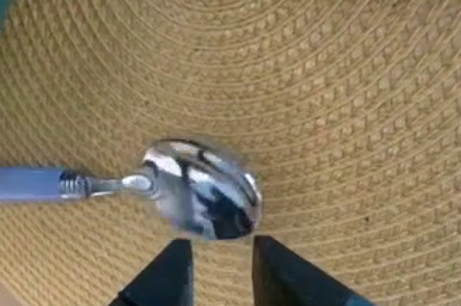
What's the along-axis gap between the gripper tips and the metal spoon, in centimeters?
roughly 4.2 cm
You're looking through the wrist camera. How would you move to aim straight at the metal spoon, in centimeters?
left by 0.4 cm; up by 0.2 cm
